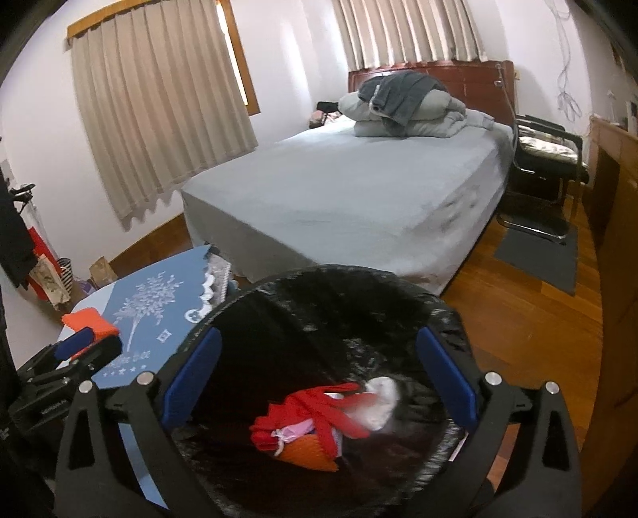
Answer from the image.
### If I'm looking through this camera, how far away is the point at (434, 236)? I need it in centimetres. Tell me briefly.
Seen from the camera, the point at (434, 236) lies at a depth of 60.3 centimetres.

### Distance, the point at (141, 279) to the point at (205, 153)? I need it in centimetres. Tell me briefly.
The point at (141, 279) and the point at (205, 153) sit about 188.3 centimetres from each other.

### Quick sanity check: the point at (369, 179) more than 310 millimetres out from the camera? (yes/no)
Yes

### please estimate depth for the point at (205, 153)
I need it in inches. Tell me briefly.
The depth of the point at (205, 153) is 75.6 inches.

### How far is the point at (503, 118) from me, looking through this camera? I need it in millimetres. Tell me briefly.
The point at (503, 118) appears at a camera distance of 1269 millimetres.

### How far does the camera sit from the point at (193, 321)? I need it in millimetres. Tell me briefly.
The point at (193, 321) sits 351 millimetres from the camera.

